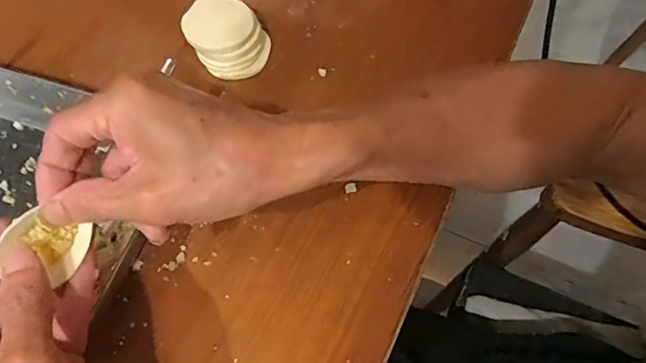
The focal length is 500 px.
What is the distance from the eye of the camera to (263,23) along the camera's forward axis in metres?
0.428

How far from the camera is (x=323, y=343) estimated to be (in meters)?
0.312

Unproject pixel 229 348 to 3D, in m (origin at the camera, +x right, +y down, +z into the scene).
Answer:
(-0.060, 0.106, 0.311)

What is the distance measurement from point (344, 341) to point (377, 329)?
0.073 ft

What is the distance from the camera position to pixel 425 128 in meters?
0.285

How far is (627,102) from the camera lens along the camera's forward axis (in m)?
0.332

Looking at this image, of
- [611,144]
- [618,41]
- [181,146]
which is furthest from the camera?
[618,41]

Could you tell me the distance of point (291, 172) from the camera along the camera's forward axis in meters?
0.250

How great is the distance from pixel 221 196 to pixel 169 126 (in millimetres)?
41

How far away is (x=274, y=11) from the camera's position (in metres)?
0.437

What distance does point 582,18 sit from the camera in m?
1.667

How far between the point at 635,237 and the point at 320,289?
1.201 feet

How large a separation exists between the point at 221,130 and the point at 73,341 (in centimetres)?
13.8

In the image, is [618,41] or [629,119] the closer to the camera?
[629,119]

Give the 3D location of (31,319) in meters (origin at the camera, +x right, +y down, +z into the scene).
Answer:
(-0.128, 0.061, 0.206)

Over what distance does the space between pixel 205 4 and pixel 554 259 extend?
3.542 ft

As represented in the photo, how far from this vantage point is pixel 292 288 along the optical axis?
0.327 meters

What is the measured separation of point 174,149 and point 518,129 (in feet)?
0.661

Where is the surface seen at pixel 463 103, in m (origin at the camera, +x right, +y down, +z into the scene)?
(0.082, -0.046, 0.301)

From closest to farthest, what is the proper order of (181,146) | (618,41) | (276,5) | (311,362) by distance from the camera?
(181,146)
(311,362)
(276,5)
(618,41)

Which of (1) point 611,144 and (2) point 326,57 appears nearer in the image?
(1) point 611,144

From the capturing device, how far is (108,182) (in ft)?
0.780
